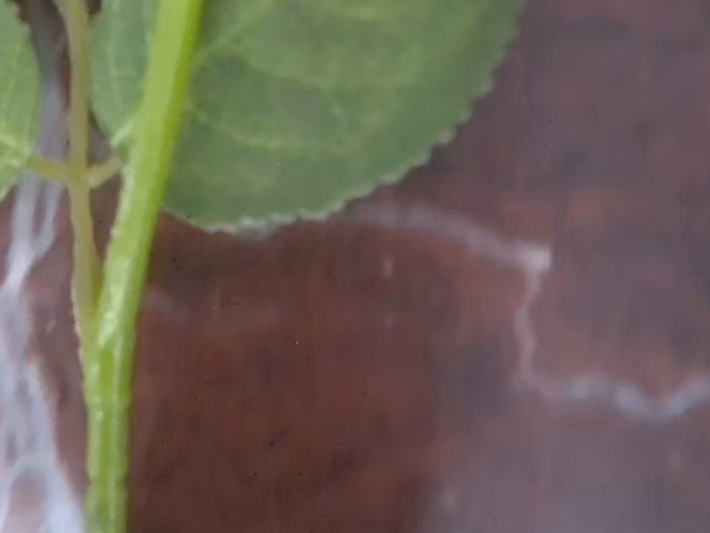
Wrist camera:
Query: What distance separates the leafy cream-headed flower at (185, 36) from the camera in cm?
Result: 7.7 cm
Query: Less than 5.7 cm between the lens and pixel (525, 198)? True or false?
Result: false
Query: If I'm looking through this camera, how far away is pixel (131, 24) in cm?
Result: 7.9 cm
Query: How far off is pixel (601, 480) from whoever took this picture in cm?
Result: 10.3 cm
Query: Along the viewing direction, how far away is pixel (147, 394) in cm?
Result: 9.3 cm
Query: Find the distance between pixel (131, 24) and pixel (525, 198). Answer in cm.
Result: 4.9 cm
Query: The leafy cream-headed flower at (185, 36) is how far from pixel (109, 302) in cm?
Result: 3.0 cm
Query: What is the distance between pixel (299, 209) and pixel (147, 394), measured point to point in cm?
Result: 3.0 cm
